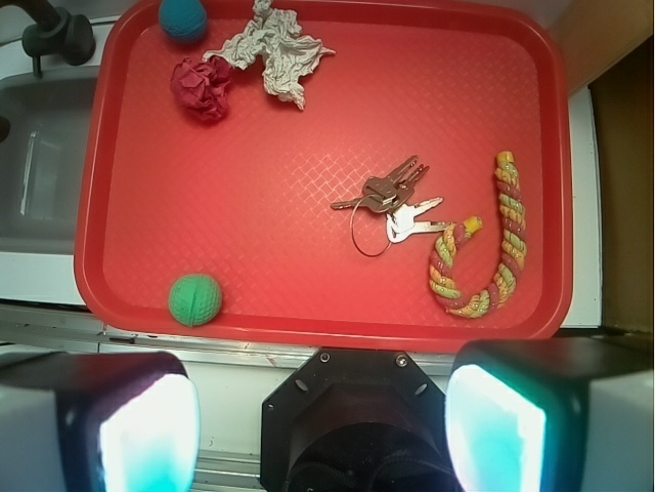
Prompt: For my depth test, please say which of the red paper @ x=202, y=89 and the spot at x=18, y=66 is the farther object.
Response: the spot at x=18, y=66

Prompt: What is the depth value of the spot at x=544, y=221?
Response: 30.0 cm

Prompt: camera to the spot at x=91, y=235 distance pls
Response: 29.5 cm

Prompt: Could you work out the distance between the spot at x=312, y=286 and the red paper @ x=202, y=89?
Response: 19.7 cm

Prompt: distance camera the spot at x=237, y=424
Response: 29.7 cm

